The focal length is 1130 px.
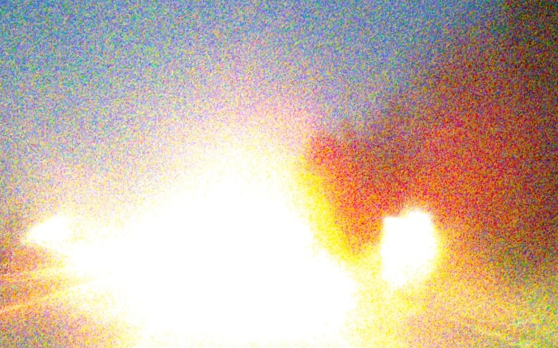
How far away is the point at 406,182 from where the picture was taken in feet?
132

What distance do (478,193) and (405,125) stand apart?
3.42 meters

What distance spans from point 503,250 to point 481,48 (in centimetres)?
629

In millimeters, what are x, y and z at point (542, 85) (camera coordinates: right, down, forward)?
(7192, -2275, 31201)

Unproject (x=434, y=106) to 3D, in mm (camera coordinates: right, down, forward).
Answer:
(5459, -2248, 40063)

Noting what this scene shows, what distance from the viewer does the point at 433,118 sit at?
1575 inches

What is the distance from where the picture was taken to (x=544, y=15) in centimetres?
2624

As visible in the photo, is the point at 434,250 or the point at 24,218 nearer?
the point at 24,218

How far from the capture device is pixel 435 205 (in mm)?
39933

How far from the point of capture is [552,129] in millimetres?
32879

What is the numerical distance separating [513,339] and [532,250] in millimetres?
15265

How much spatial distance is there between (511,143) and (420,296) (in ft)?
20.9

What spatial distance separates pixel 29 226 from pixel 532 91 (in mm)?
15853

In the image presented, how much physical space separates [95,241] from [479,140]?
70.9ft

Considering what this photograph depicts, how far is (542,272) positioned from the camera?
2846 cm

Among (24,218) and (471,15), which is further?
(471,15)

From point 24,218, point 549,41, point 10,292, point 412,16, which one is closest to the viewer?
point 549,41

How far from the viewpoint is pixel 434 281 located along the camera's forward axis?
3990 cm

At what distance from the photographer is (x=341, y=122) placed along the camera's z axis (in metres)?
40.3

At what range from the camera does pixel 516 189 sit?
37375 millimetres

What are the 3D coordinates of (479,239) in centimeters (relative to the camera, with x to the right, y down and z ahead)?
(688, 215, 3879)

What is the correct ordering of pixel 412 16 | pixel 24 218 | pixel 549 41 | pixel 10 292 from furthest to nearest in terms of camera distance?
pixel 412 16, pixel 24 218, pixel 10 292, pixel 549 41
